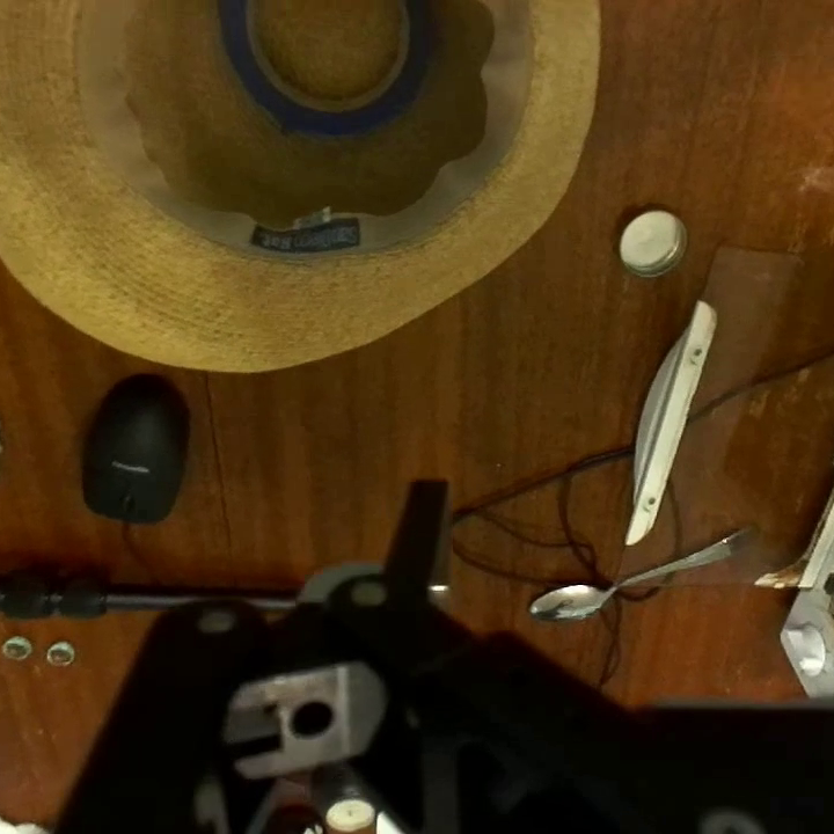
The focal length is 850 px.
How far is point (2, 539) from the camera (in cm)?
58.5
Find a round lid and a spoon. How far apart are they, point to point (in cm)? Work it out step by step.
Round lid: pixel (652, 243), depth ≈ 55.2 cm
Spoon: pixel (572, 601), depth ≈ 69.6 cm
Offset in the image plane ≈ 26.7 cm
Depth offset = 69.6 - 55.2 = 14.4 cm
Distance = √(offset in the image plane² + depth offset²) = √(26.7² + 14.4²) = 30.3 cm
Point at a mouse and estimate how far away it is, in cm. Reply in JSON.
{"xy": [137, 447], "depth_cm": 54.1}
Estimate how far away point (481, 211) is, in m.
0.426
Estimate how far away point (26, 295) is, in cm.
50.8
